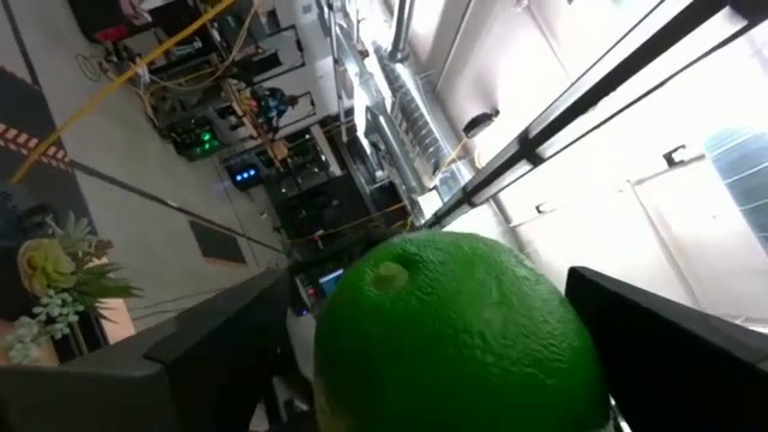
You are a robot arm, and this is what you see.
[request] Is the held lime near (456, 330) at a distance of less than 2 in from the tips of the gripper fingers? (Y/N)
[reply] Y
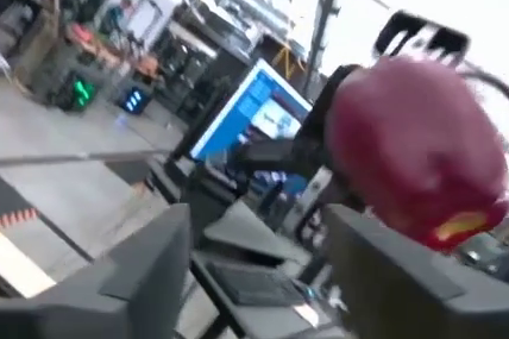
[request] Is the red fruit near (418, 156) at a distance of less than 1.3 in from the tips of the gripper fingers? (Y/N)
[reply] N
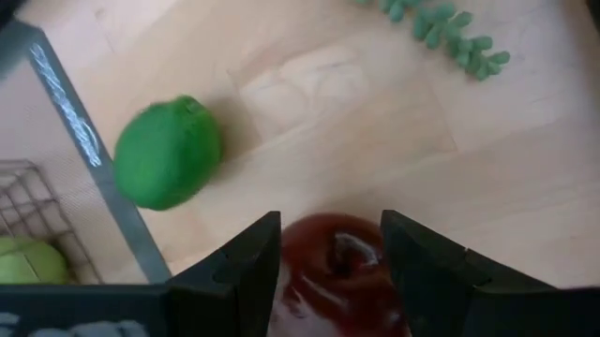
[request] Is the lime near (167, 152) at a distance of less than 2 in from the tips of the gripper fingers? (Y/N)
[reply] N
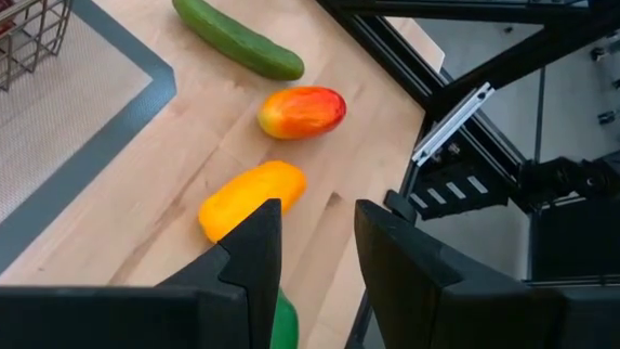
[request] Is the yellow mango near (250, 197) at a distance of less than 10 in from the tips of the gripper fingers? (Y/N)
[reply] Y
